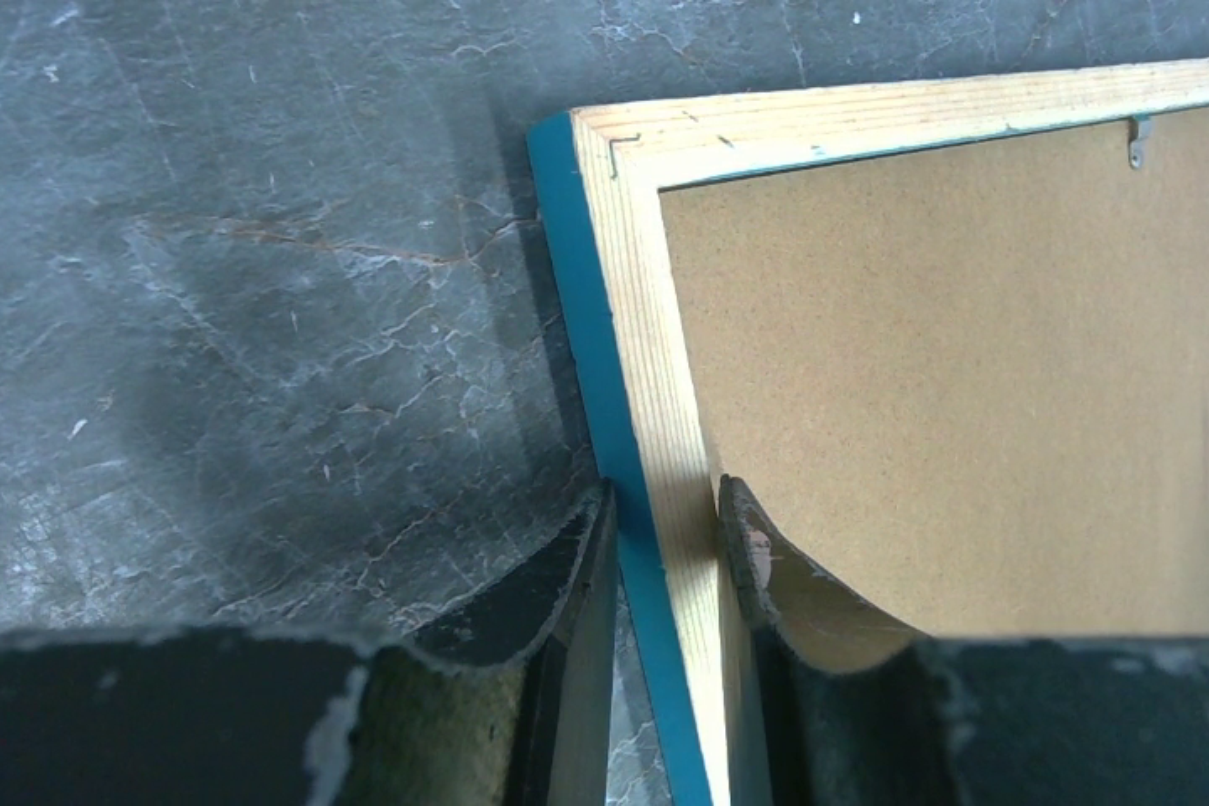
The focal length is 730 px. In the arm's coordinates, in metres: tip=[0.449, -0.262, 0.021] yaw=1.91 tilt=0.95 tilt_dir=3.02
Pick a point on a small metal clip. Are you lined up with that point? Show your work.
Small metal clip: at (1142, 125)
Spot straight below the gripper: (667, 496)
Error right in the image ~ 0.177 m
Error up in the image ~ 0.102 m
Image right, in the arm's axes = (cos(yaw), sin(yaw)) = (cos(1.91), sin(1.91)) = (-0.333, 0.943)
Image up, in the arm's axes = (-sin(yaw), cos(yaw)) = (-0.943, -0.333)
Move = error right * image right + error up * image up = 0.177 * (-0.333, 0.943) + 0.102 * (-0.943, -0.333) = (-0.155, 0.133) m
Goal = tip + move = (0.449, -0.262) + (-0.155, 0.133) = (0.294, -0.129) m
Distance to move = sqrt((-0.155)**2 + 0.133**2) = 0.204 m
Lined up (within 0.02 m)? 0.204 >= 0.02, so no
